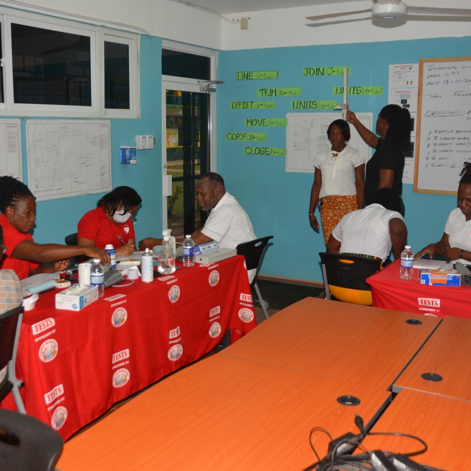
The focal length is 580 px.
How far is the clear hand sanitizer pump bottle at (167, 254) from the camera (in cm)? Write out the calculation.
Endpoints: (166, 229), (167, 274)
True span ≈ 28.7 cm
Span in pixels = √((167 − 166)² + (274 − 229)²) = 45 px
Distance = focal length × true span ÷ span in pixels = 580 × 28.7 ÷ 45 = 369.9 cm
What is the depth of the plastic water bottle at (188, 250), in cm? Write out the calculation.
Endpoints: (189, 234), (189, 266)
True span ≈ 21.7 cm
Span in pixels = 266 − 234 = 32 px
Distance = focal length × true span ÷ span in pixels = 580 × 21.7 ÷ 32 = 393.3 cm
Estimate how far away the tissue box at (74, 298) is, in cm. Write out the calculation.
Endpoints: (55, 297), (98, 297)
True span ≈ 21.6 cm
Span in pixels = 98 − 55 = 43 px
Distance = focal length × true span ÷ span in pixels = 580 × 21.6 ÷ 43 = 291.3 cm
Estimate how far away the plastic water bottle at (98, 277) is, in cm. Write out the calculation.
Endpoints: (98, 258), (98, 296)
True span ≈ 20.6 cm
Span in pixels = 296 − 258 = 38 px
Distance = focal length × true span ÷ span in pixels = 580 × 20.6 ÷ 38 = 314.4 cm
